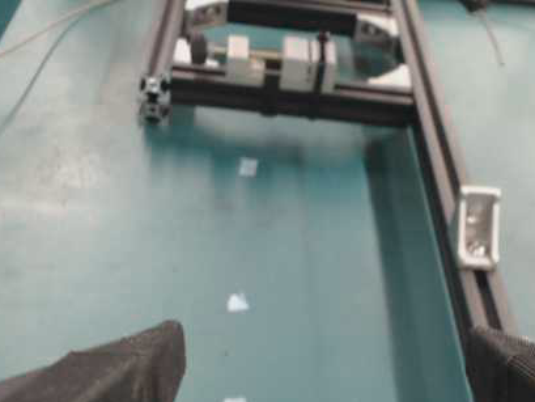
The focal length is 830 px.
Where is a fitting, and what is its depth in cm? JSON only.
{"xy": [479, 227], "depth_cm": 39.9}
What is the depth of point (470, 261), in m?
0.386
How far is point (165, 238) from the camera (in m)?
0.438
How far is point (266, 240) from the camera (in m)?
0.447
